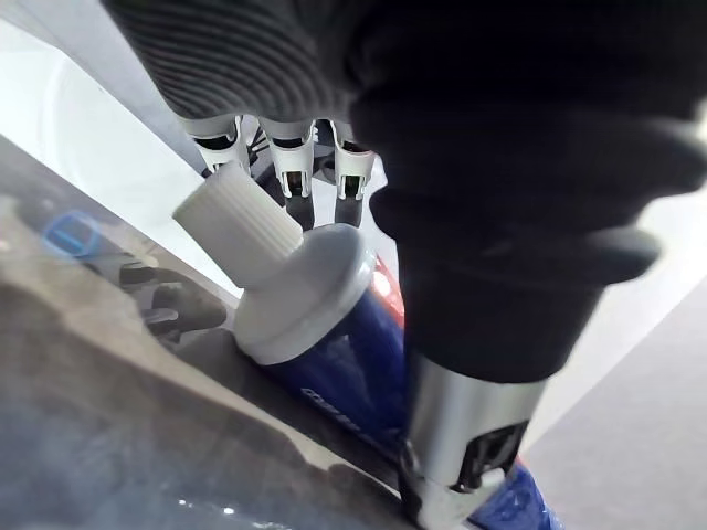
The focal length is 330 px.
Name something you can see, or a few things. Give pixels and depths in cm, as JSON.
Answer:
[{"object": "white ribbed cap", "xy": [234, 216], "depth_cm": 10.9}]

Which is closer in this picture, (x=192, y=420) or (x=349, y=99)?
(x=349, y=99)

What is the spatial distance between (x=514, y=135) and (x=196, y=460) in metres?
0.097

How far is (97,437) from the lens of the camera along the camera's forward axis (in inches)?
2.73

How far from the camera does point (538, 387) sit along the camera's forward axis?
7.9 cm

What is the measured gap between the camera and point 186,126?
101 mm

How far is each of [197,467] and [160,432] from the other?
0.49 inches

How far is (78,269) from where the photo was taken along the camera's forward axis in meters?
0.091

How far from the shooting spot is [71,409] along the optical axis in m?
0.069

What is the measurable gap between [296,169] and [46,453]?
0.145 metres

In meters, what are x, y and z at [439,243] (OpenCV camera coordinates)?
(0.008, -0.003, 0.034)

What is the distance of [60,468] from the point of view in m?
0.061

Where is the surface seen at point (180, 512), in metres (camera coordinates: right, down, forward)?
(-0.039, 0.051, 0.072)

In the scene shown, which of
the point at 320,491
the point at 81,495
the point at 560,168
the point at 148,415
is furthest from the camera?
the point at 320,491

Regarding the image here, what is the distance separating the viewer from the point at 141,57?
0.253ft

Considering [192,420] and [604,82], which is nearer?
[604,82]

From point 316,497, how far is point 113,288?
8.7 centimetres

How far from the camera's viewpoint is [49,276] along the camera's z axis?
84 mm
